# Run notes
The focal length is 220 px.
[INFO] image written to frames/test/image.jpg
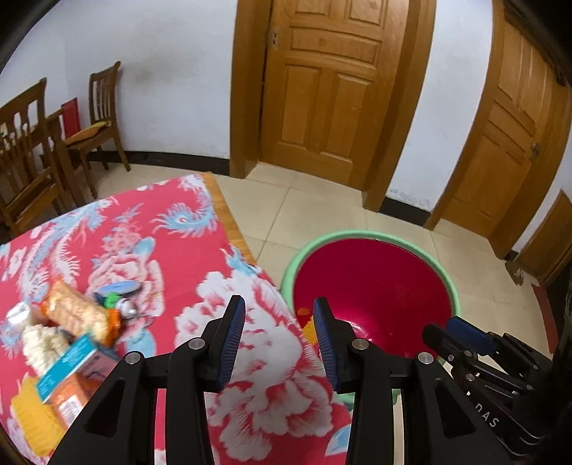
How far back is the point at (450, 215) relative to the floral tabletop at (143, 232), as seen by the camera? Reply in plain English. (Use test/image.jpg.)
Along the optical axis, the point at (450, 215) is offset behind the floral tabletop at (143, 232) by 41.2 inches.
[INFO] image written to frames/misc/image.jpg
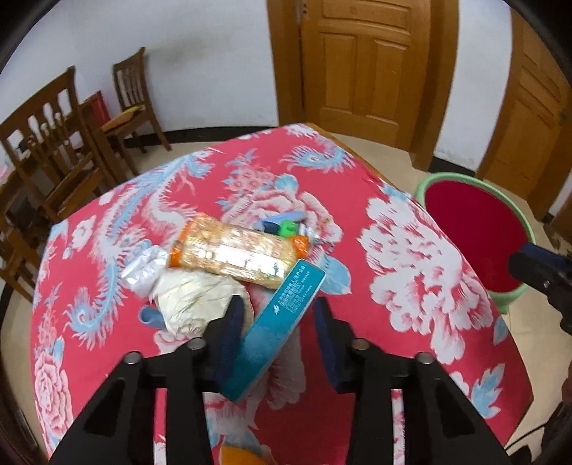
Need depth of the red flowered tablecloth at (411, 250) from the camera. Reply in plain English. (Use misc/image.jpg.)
The depth of the red flowered tablecloth at (411, 250) is 7.3 inches.
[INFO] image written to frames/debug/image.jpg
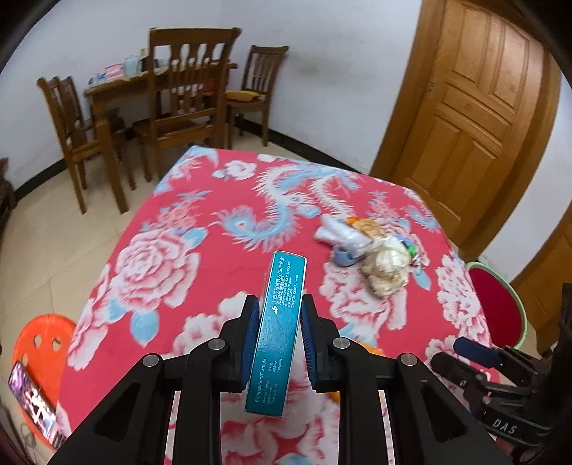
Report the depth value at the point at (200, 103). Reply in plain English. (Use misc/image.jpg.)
In camera coordinates, the point at (200, 103) has a depth of 48.3 inches.
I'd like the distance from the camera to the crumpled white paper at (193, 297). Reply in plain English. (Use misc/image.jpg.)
The crumpled white paper at (193, 297) appears at a camera distance of 5.2 inches.
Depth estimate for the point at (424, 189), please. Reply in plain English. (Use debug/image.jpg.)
Relative to the camera, the point at (424, 189) sits at a depth of 53.6 inches.
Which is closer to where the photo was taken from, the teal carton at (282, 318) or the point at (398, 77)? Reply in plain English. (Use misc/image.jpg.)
Comparing the teal carton at (282, 318) with the point at (398, 77), the nearer to the camera is the teal carton at (282, 318).
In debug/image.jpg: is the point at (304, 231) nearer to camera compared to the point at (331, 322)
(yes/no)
no
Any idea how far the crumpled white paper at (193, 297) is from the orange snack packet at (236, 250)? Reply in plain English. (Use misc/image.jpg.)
The estimated distance from the orange snack packet at (236, 250) to the crumpled white paper at (193, 297) is 1.8 inches.
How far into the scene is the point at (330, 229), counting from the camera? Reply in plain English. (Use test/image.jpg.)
Seen from the camera, the point at (330, 229) lies at a depth of 44.2 inches.
